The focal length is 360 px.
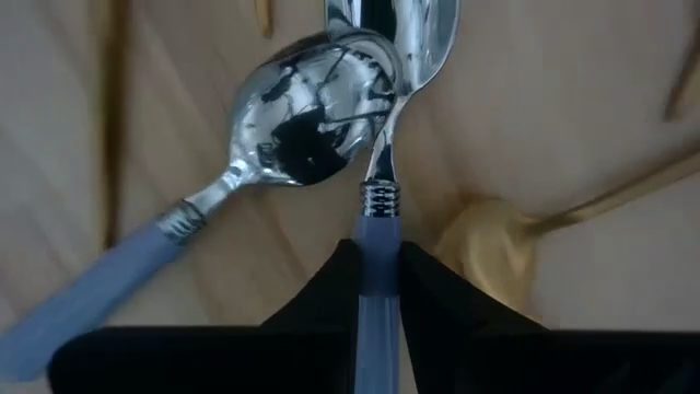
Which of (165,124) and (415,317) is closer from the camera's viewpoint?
(415,317)

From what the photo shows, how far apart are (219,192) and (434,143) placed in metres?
0.065

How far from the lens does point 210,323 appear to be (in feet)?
0.392

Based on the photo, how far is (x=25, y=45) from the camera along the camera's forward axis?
10.0 centimetres

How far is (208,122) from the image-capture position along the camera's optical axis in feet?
0.345

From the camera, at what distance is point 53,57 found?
101 millimetres

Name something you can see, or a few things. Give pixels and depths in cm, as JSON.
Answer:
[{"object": "pale blue handle", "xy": [380, 256], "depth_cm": 9.8}, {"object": "bowl", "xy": [410, 44], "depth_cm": 9.3}]

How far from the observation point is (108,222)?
111mm

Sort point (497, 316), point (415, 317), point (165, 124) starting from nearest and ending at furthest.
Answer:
point (497, 316) < point (415, 317) < point (165, 124)

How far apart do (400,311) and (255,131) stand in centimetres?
6.2

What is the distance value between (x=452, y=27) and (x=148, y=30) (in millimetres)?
85

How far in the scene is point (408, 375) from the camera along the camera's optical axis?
12.4cm

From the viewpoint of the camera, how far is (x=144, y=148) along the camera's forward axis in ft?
0.349

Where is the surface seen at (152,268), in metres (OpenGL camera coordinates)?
(-0.061, -0.021, -0.107)

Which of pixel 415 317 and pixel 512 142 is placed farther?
pixel 512 142

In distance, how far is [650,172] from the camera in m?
0.109

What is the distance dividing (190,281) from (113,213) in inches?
1.26

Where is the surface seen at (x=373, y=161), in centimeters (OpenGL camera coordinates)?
(0.6, 1.1, -10.1)
